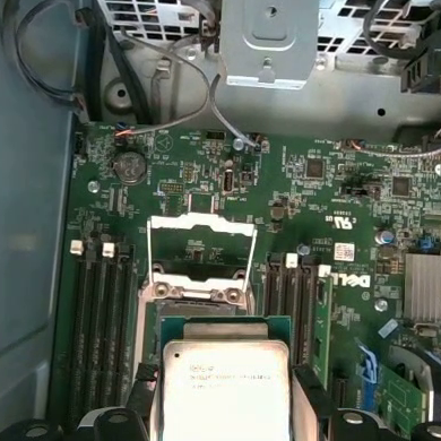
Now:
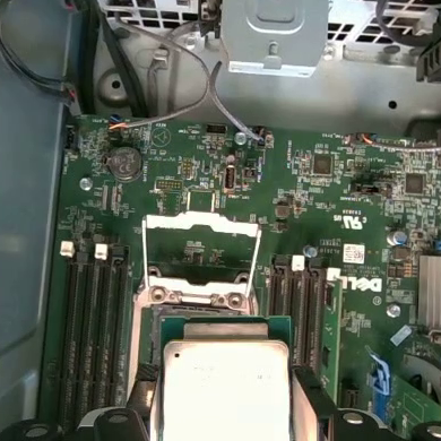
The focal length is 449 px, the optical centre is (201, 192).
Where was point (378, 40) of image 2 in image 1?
[367, 52]
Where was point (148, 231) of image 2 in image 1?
[153, 231]
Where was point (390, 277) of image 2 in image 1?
[378, 274]
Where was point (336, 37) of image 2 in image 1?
[328, 49]
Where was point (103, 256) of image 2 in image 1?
[110, 254]
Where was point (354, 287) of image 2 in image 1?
[344, 283]
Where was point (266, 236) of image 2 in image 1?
[262, 236]
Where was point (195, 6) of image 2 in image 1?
[195, 21]
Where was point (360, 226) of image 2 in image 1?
[350, 226]
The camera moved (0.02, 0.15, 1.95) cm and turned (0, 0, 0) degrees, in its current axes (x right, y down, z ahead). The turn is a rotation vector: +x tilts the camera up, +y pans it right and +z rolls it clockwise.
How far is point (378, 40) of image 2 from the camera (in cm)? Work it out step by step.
In image 1: (367, 52)
Lens distortion: small
With the camera's turn undone = (367, 52) rotated by (0, 0, 0) degrees = (367, 52)
Disparity in y = 52 - 40 = 12 px
Pixels from centre = 52 - 192 = -140 px
Depth = (focal length × move down - pixels from centre × move ahead) / disparity = (449 × 0.15 - (-140) × 1.95) / 12 = (67.35 - (-273)) / 12 = 340.35 / 12 = 28.4 cm
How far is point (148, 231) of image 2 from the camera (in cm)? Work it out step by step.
In image 1: (153, 231)
Lens distortion: small
With the camera's turn undone = (153, 231) rotated by (0, 0, 0) degrees = (153, 231)
Disparity in x = 153 - 148 = 5 px, too small to triangulate
Depth by eye ≈ 27.9 cm
